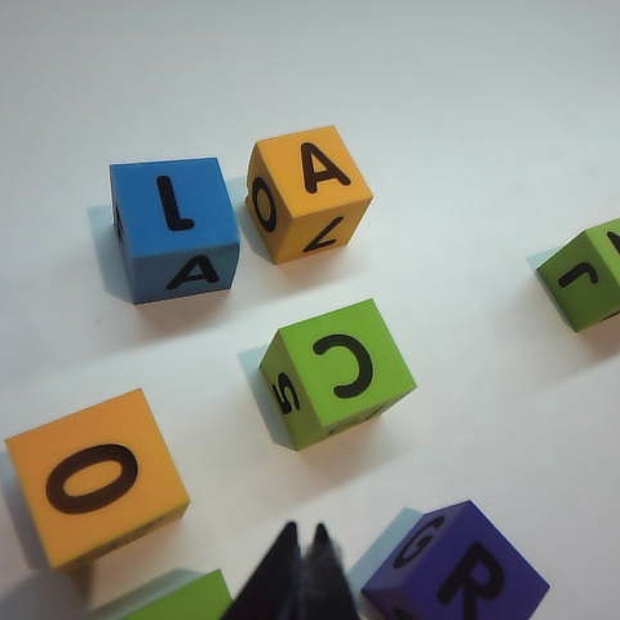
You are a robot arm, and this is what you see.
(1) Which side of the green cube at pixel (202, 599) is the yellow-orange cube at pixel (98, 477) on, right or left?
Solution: left
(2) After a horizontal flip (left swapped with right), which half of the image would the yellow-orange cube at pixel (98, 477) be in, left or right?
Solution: right
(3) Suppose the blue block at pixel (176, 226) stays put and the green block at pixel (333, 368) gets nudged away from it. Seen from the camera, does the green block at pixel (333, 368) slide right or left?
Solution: right
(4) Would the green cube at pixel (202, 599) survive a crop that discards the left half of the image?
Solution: no
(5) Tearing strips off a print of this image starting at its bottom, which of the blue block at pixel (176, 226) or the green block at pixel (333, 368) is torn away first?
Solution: the green block
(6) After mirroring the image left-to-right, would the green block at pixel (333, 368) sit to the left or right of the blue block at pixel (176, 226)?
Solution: left
